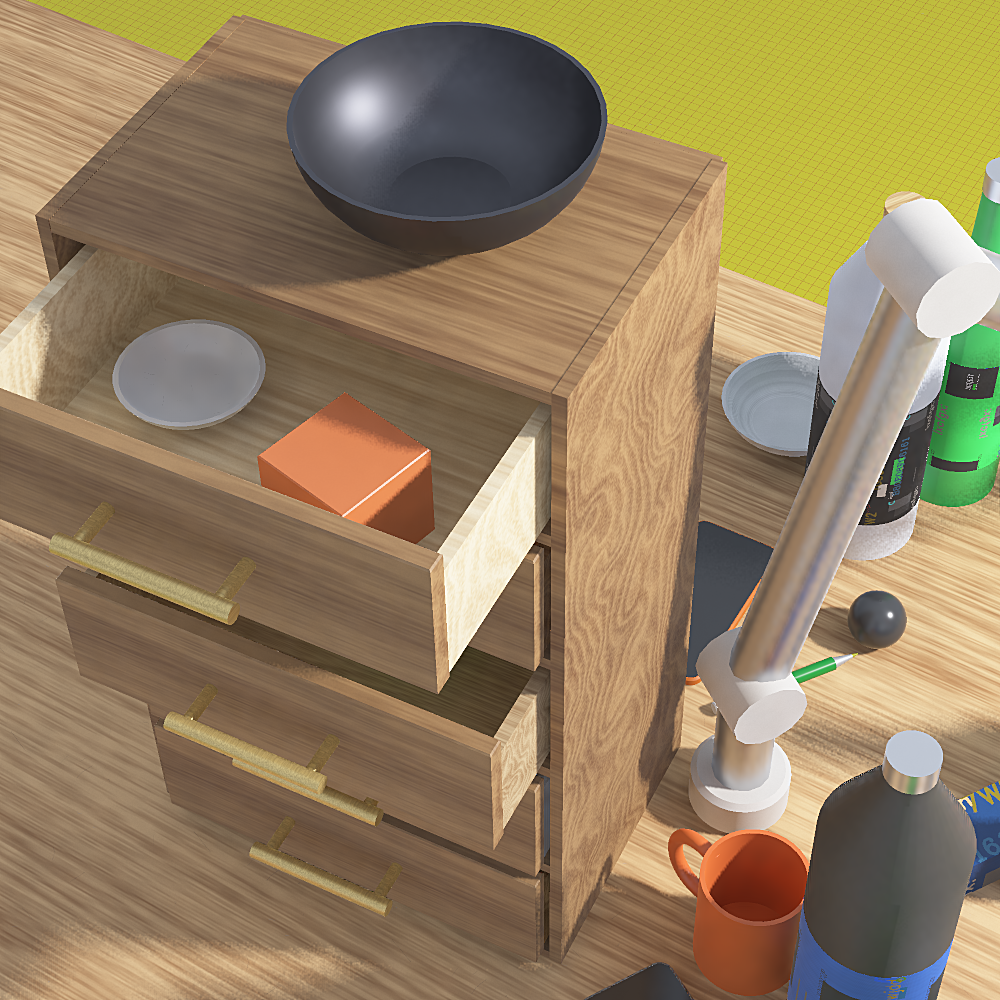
Comparing the spot at x=822, y=296 and the bottle at x=884, y=881, the more distant object is the spot at x=822, y=296.
The distance from the camera to the spot at x=551, y=979 is 1.38 meters.
Given the bowl at x=447, y=135 and the ball at x=877, y=619, the farther one from the lens is the ball.
